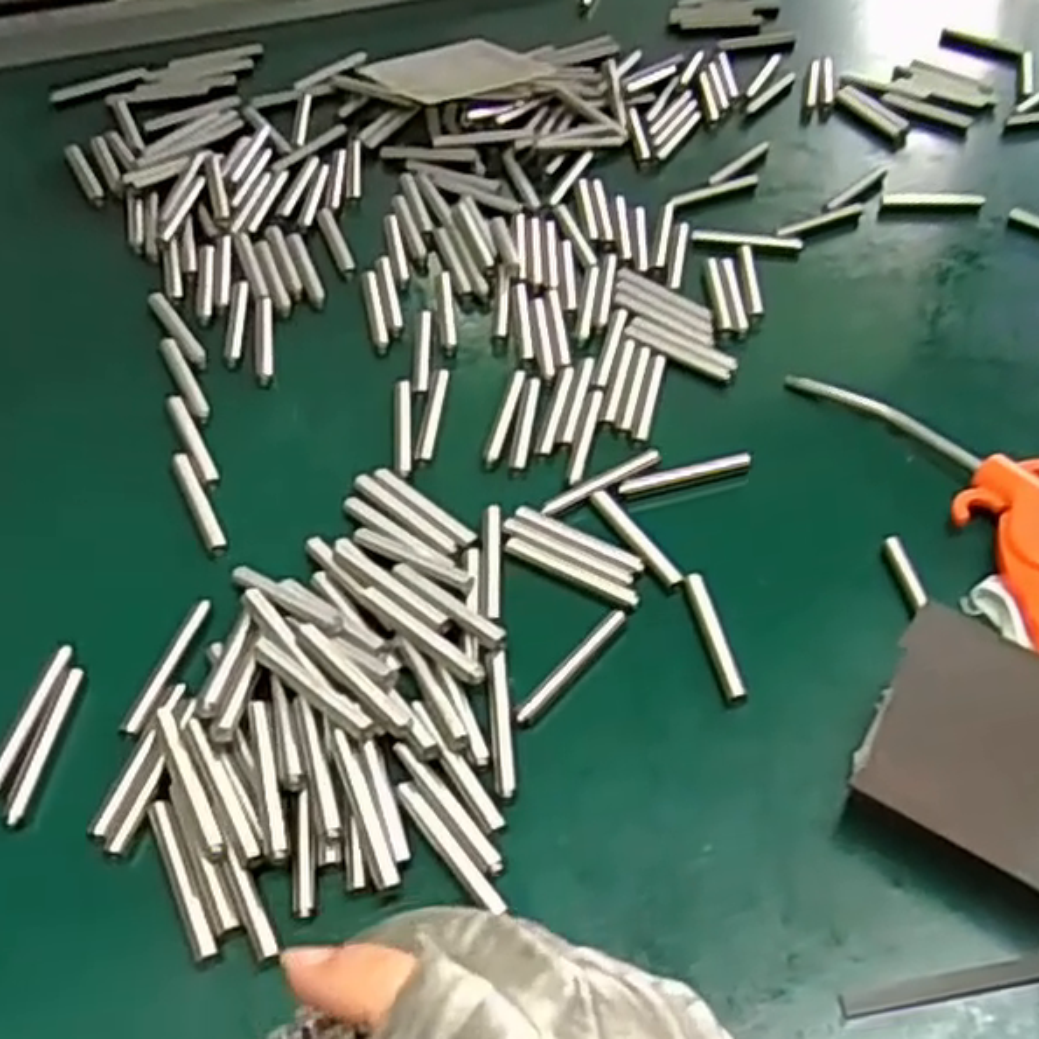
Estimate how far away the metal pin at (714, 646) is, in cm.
41.4
